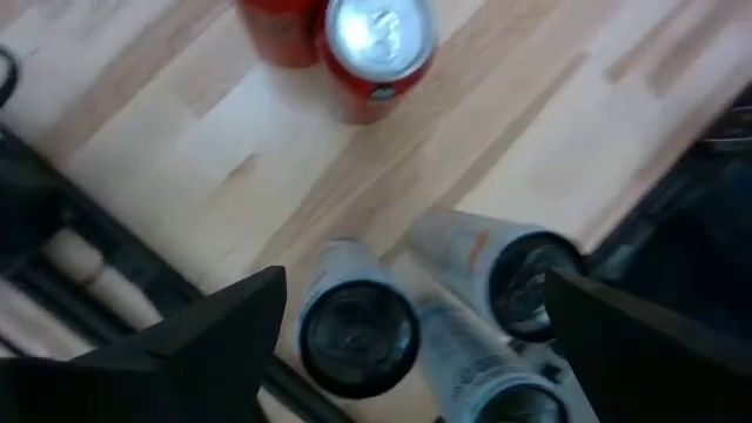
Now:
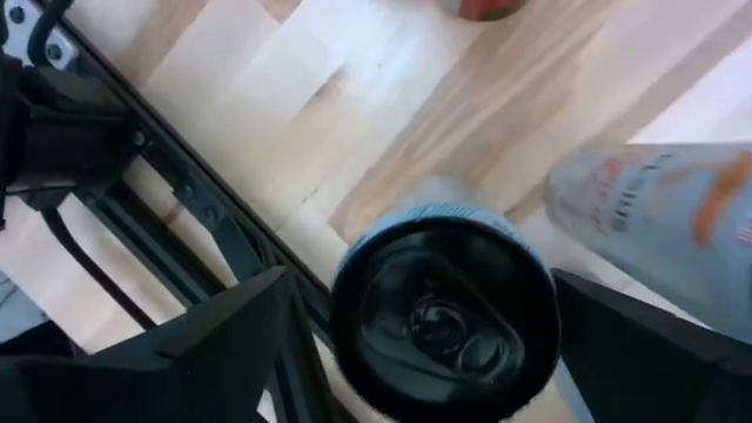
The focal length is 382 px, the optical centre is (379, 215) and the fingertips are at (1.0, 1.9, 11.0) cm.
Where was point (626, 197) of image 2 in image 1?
[445, 250]
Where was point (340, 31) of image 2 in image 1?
[250, 126]
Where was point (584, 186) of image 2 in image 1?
[430, 239]
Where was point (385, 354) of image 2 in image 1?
[331, 358]
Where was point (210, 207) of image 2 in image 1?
[140, 267]
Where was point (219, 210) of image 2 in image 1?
[148, 269]
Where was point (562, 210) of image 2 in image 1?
[419, 254]
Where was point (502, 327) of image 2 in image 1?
[390, 336]
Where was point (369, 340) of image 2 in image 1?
[321, 351]
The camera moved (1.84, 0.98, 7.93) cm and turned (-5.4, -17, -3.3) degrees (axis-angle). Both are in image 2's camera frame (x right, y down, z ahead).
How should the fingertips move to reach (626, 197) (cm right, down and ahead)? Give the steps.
In image 1: (445, 250)
Lens distortion: small
Without the rotation = (445, 250) rotated by (5.4, 17, 3.3) degrees = (570, 223)
Shift in x = 570 − 626 = -56 px
Pixels from centre = 570 − 379 = 191 px
Depth = (focal length × move right − pixels from centre × move ahead) / shift = (382 × 1.84 − 191 × 7.93) / (-56) = (702.88 − 1514.63) / (-56) = -811.75 / (-56) = 14.5 cm
Right of the camera = (x − centre x) × depth / focal length = (626 − 379) × 14.5 / 382 = 9.4 cm
Down from the camera = (y − centre y) × depth / focal length = (197 − 215) × 14.5 / 382 = -0.7 cm
Offset = (right, down, depth) − fingertips = (9.4, -0.7, 14.5) − (1.0, 1.9, 11.0) = (8.4, -2.6, 3.5) cm
Is that point where the fingertips would close? no
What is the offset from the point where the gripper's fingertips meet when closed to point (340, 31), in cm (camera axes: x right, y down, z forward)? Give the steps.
In image 1: (250, 126)
Lens distortion: small
Without the rotation = (250, 126) rotated by (5.4, 17, 3.3) degrees = (372, 89)
Shift in y = 89 − 31 = 58 px
Pixels from centre = 89 − 215 = -126 px
Depth = (focal length × move down − pixels from centre × move ahead) / shift = (382 × 0.98 − (-126) × 7.93) / 58 = (374.36 − (-999.18)) / 58 = 1373.54 / 58 = 23.7 cm
Right of the camera ≈ -2.5 cm
Down from the camera ≈ -11.5 cm
Offset = (right, down, depth) − fingertips = (-2.5, -11.5, 23.7) − (1.0, 1.9, 11.0) = (-3.5, -13.4, 12.7) cm
Is that point where the fingertips would close? no
